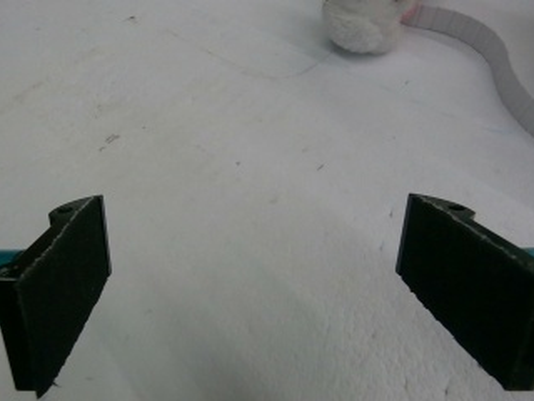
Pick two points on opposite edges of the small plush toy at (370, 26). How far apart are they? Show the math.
True size ≈ 4.5 cm
Endpoints: (326, 26), (401, 26)
Size in pixels = 401 - 326 = 75 px
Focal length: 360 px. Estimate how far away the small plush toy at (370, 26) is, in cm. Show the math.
Depth = focal length · true size / size in pixels = 360 · 4.5 / 75 = 21.6 cm
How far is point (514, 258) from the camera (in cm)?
6.7
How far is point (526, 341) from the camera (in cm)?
6.5
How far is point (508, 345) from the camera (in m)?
0.068
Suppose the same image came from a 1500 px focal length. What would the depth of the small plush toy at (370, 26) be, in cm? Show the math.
Depth = focal length · true size / size in pixels = 1500 · 4.5 / 75 = 90.0 cm
